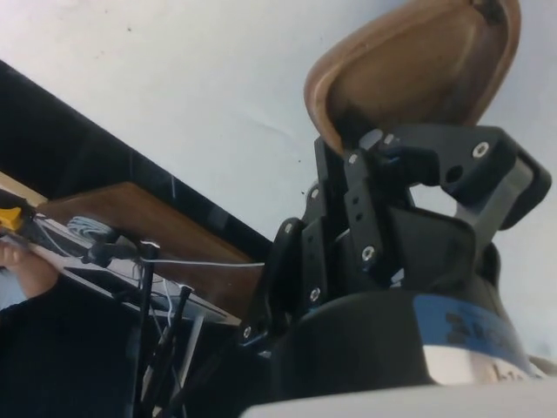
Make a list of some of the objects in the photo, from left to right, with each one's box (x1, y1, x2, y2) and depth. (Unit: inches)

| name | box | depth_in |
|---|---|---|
| yellow tool | [0, 207, 23, 232] | 42.1 |
| coiled grey cable | [67, 216, 114, 243] | 40.2 |

